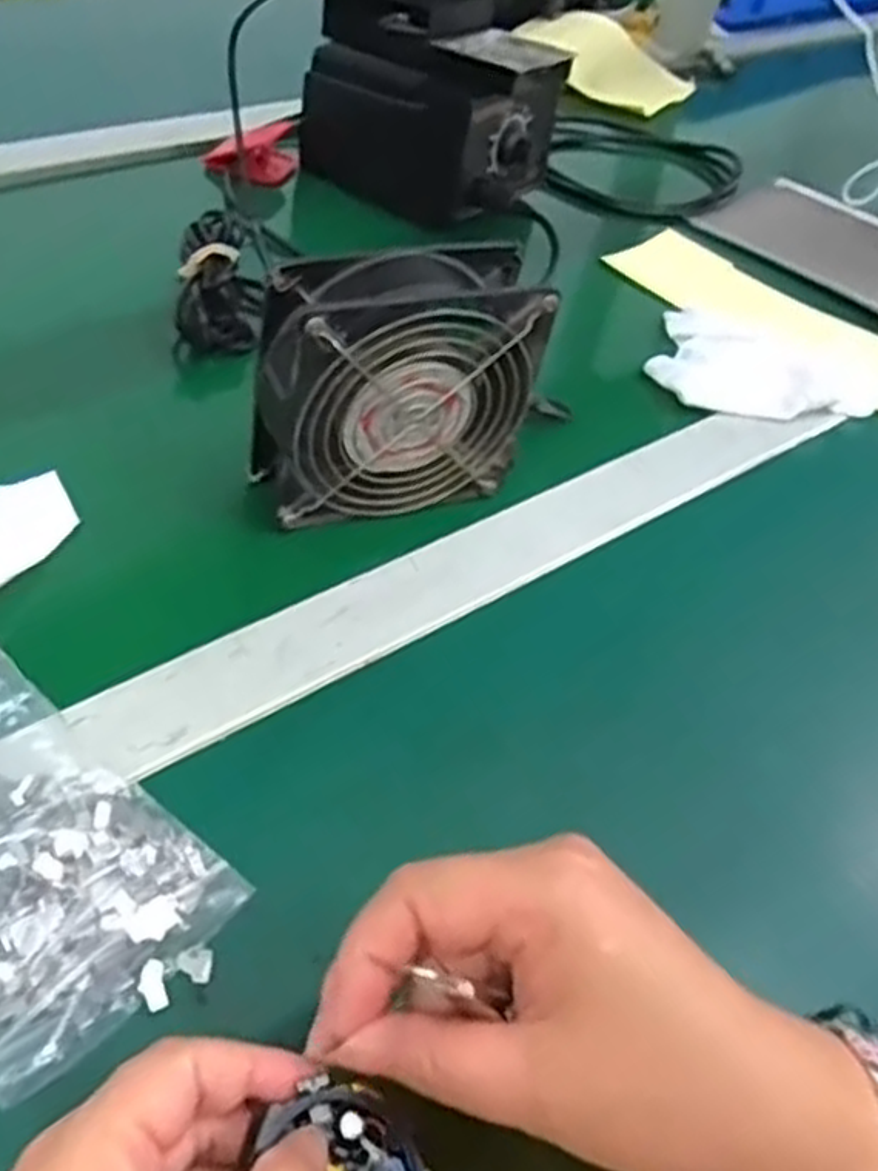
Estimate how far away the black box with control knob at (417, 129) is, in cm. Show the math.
Edge pixels: (298, 127), (554, 125)
Physical size ≈ 17.6 cm
Size in pixels = √((554 − 298)² + (127 − 125)²) = 256 px
Focal length ≈ 1020 px
Depth = focal length × physical size / size in pixels = 1020 × 17.6 / 256 = 70.1 cm
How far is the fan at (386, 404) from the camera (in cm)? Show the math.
Edge pixels: (255, 377), (538, 377)
Physical size ≈ 12.7 cm
Size in pixels = 538 − 255 = 283 px
Depth = focal length × physical size / size in pixels = 1020 × 12.7 / 283 = 45.8 cm
